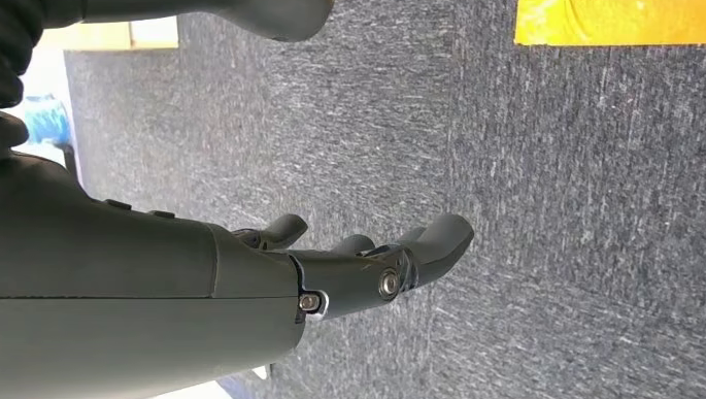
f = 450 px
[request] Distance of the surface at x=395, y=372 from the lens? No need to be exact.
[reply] 110 cm.
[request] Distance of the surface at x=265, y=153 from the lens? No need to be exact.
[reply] 129 cm.
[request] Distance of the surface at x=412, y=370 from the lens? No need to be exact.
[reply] 105 cm.
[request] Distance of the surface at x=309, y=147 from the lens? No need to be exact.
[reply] 114 cm.
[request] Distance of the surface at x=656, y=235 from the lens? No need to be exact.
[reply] 64 cm.
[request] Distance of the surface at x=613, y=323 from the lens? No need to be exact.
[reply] 71 cm.
